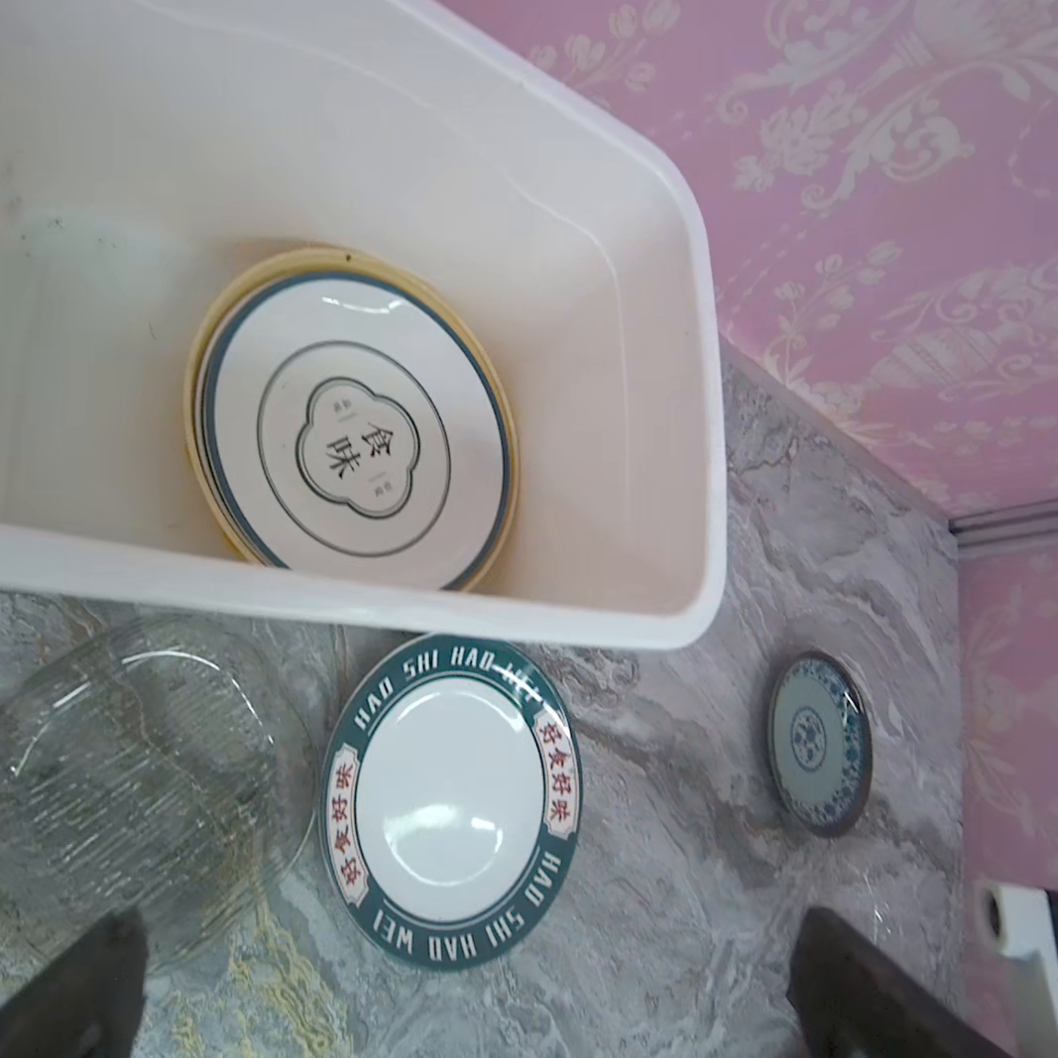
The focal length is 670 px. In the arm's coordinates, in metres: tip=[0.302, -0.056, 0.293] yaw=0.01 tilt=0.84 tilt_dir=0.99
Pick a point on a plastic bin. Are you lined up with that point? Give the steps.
Plastic bin: at (23, 161)
Where the gripper would land if lowered vertically: (153, 782)
Error right in the image ~ -0.082 m
Error up in the image ~ 0.264 m
Image right, in the arm's axes = (cos(yaw), sin(yaw)) = (cos(0.01), sin(0.01)) = (1.000, 0.010)
Image up, in the arm's axes = (-sin(yaw), cos(yaw)) = (-0.010, 1.000)
Move = error right * image right + error up * image up = -0.082 * (1.000, 0.010) + 0.264 * (-0.010, 1.000) = (-0.085, 0.263) m
Goal = tip + move = (0.302, -0.056) + (-0.085, 0.263) = (0.217, 0.207) m
Distance to move = sqrt((-0.085)**2 + 0.263**2) = 0.276 m
Lined up (within 0.02 m)? 0.276 >= 0.02, so no
